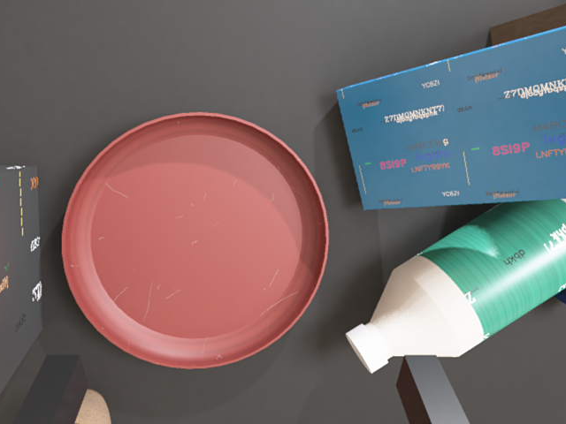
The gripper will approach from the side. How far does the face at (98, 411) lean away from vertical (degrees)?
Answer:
7 deg
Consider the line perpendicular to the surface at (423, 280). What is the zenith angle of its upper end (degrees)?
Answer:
65 deg
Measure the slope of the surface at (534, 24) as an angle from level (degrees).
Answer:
90 deg
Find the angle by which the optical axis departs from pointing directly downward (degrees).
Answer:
18 deg
